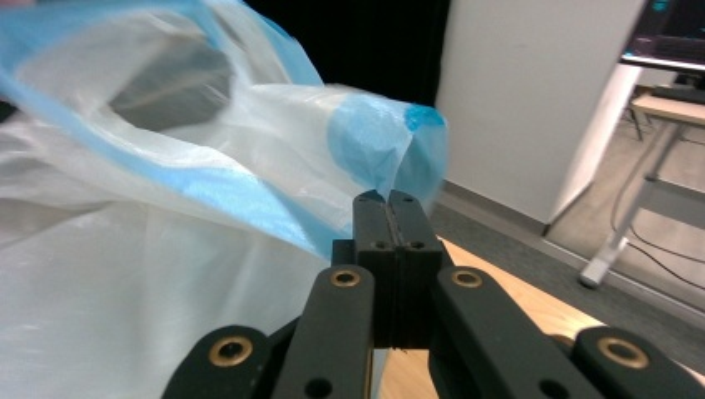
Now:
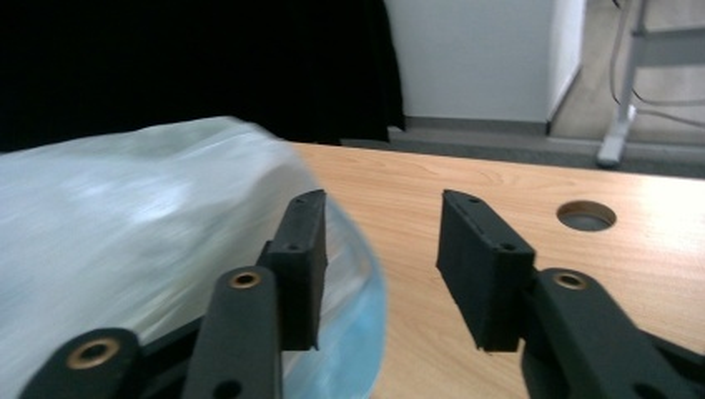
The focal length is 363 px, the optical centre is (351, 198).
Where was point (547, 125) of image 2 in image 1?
[546, 227]
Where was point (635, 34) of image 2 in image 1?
[648, 178]
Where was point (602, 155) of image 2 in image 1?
[586, 274]
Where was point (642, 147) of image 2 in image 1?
[623, 278]
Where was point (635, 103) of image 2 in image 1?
[629, 237]
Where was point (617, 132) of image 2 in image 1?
[605, 257]
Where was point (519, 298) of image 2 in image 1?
on the gripper
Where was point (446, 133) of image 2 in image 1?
[453, 200]
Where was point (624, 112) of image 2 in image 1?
[617, 240]
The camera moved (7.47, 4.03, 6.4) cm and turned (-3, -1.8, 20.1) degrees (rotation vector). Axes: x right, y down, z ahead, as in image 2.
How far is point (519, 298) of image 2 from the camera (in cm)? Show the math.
Same point in image 1: it moves with the camera, so can't triangulate
Depth by eye ~ 7.3 cm
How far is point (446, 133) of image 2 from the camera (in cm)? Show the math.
Same point in image 1: (453, 200)
Lens distortion: small
With the camera's turn undone = (453, 200) rotated by (3, 1.8, -20.1) degrees = (457, 144)
Disparity in x = 457 - 446 = 11 px
Pixels from centre = 457 - 351 = 106 px
Depth = (focal length * move right - pixels from centre * move ahead) / disparity = (363 * 7.47 - 106 * 6.4) / 11 = (2711.61 - 678.4) / 11 = 2033.21 / 11 = 184.8 cm
